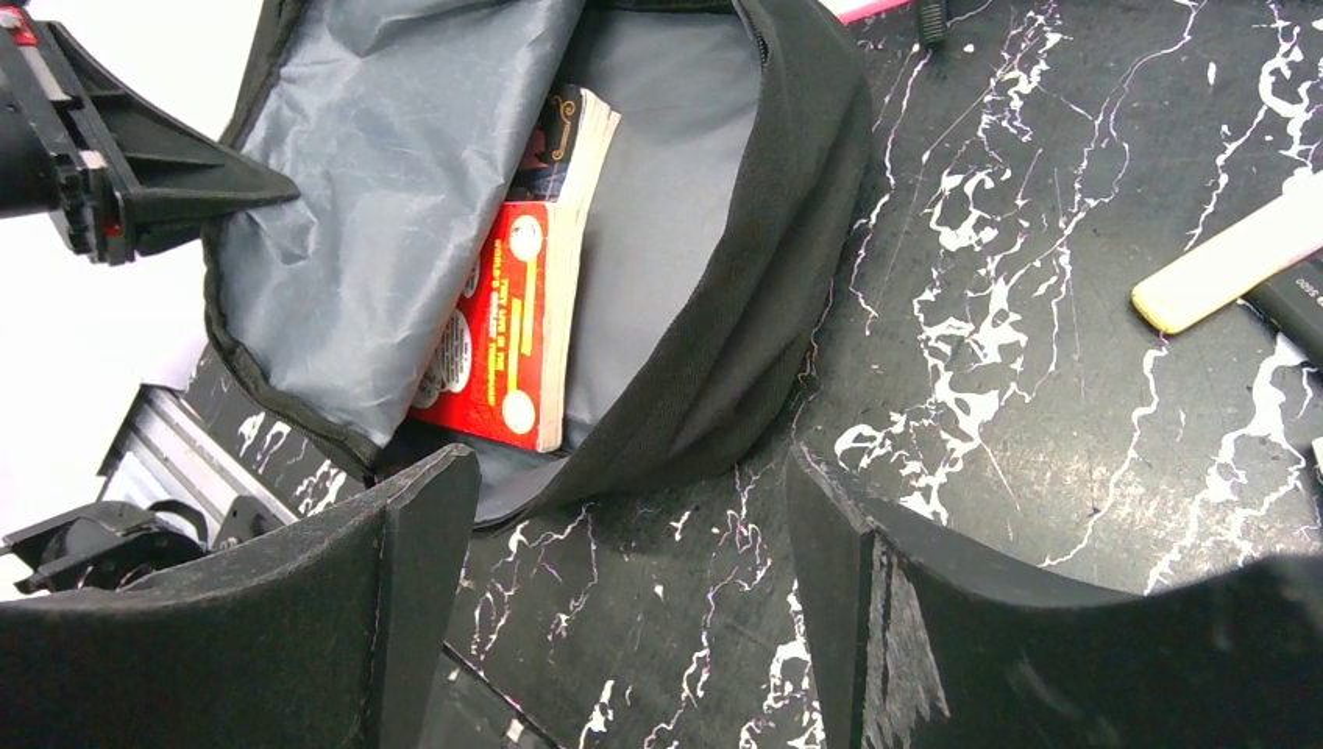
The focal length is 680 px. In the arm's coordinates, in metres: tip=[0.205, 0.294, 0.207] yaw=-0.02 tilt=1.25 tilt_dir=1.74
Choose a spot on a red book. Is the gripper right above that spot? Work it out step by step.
Red book: at (507, 320)
Going straight down, the gripper lands at: (848, 535)
Error right in the image ~ -0.151 m
Error up in the image ~ 0.115 m
Image right, in the arm's axes = (cos(yaw), sin(yaw)) = (cos(-0.02), sin(-0.02)) = (1.000, -0.020)
Image up, in the arm's axes = (-sin(yaw), cos(yaw)) = (0.020, 1.000)
Move = error right * image right + error up * image up = -0.151 * (1.000, -0.020) + 0.115 * (0.020, 1.000) = (-0.149, 0.118) m
Goal = tip + move = (0.205, 0.294) + (-0.149, 0.118) = (0.056, 0.412) m
Length of the move = sqrt((-0.149)**2 + 0.118**2) = 0.190 m
Lined up (within 0.02 m)? 0.190 >= 0.02, so no
